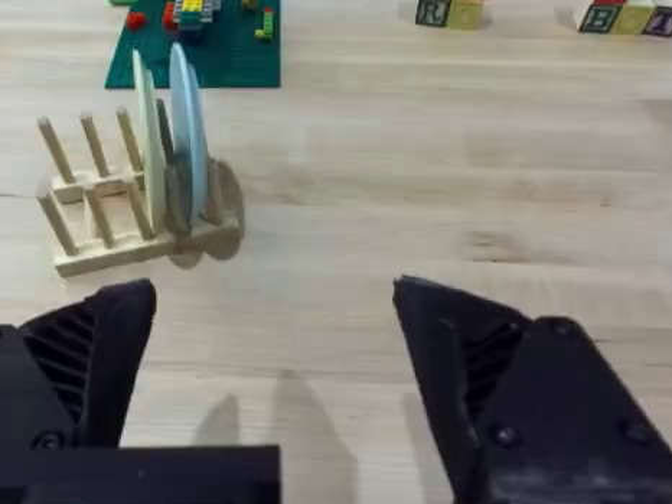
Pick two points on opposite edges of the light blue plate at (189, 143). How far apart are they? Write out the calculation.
Real span ≈ 10.3 cm
Edge pixels: (178, 43), (198, 217)
Span in pixels = √((198 − 178)² + (217 − 43)²) = 175 px
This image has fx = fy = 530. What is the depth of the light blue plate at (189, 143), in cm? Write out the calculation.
Depth = focal length × real span / span in pixels = 530 × 10.3 / 175 = 31.2 cm
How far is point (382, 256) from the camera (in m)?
0.366
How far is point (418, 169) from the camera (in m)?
0.414
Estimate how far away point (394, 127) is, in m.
0.443
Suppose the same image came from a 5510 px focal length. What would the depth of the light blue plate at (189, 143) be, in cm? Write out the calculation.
Depth = focal length × real span / span in pixels = 5510 × 10.3 / 175 = 324.3 cm
